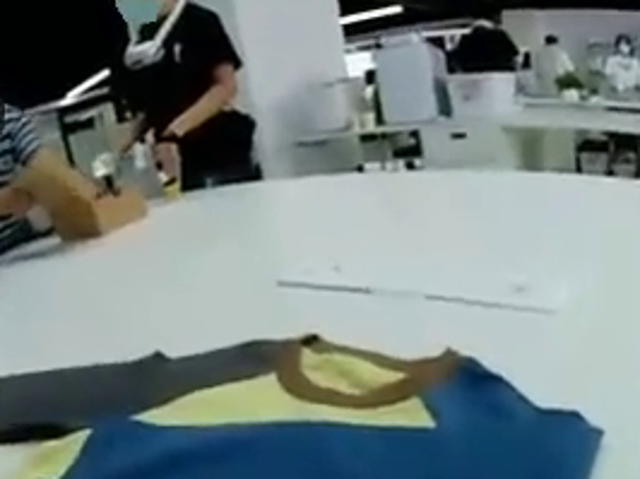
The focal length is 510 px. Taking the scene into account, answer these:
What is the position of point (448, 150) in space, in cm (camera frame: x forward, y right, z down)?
(233.9, 58.5, -43.9)

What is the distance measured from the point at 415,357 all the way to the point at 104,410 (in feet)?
0.788

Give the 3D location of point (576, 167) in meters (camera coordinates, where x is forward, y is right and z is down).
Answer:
(4.370, 2.335, -0.806)

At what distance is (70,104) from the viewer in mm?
5069

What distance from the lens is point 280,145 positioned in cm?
290.6

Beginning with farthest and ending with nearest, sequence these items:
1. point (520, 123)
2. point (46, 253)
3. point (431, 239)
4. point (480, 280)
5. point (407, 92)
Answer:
point (407, 92) → point (520, 123) → point (46, 253) → point (431, 239) → point (480, 280)

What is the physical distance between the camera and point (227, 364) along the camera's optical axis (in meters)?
0.384

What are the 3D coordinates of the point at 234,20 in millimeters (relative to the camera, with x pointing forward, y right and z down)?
(2703, -493, -1275)

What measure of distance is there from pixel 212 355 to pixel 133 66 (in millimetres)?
1402

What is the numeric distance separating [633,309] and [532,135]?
2.512 m

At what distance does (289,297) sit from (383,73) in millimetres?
2165

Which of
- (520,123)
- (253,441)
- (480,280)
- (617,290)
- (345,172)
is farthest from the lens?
(345,172)

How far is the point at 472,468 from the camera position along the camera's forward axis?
22.3 cm

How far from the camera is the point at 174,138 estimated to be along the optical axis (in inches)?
56.47

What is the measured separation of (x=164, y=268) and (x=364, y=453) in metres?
0.555

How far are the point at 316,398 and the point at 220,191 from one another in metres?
1.131

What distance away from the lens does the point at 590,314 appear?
367mm

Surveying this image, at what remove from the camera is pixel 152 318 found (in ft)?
1.787

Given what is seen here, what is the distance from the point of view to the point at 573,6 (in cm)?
545.4

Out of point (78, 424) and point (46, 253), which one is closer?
point (78, 424)

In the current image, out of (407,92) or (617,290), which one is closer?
(617,290)

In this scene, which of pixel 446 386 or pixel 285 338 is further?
pixel 285 338

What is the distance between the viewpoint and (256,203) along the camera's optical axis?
42.32 inches
